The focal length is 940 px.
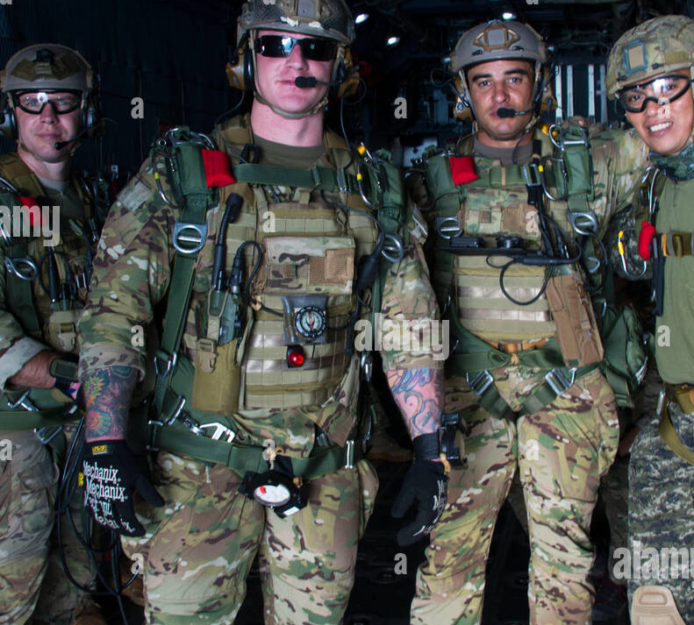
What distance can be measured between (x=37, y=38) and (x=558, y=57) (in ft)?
25.5

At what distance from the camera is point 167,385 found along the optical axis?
8.58 feet

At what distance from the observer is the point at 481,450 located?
3122 millimetres

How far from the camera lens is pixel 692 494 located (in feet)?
8.94

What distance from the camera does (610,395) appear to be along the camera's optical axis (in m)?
3.16

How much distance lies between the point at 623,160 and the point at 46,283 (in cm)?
201

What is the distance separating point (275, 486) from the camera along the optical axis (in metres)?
2.49

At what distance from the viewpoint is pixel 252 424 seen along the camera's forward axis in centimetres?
260

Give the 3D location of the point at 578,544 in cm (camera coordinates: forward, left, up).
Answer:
(301, -77, -77)

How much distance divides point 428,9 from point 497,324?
23.7ft

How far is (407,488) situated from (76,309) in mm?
1401

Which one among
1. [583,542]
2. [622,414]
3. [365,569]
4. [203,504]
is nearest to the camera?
[203,504]

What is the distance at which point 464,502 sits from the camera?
3061 mm

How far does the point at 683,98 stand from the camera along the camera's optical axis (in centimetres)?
275

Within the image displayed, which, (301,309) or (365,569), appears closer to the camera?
(301,309)

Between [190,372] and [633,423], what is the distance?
217cm

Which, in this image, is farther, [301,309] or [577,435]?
[577,435]

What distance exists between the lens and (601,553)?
192 inches

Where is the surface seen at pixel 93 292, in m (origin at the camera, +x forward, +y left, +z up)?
(2.55, 0.67, 0.05)

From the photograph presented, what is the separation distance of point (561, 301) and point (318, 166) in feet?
3.18

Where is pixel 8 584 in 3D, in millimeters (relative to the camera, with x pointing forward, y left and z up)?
(2964, 1067, -859)

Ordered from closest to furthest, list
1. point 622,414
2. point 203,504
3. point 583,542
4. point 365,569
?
1. point 203,504
2. point 583,542
3. point 622,414
4. point 365,569

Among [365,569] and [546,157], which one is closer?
[546,157]
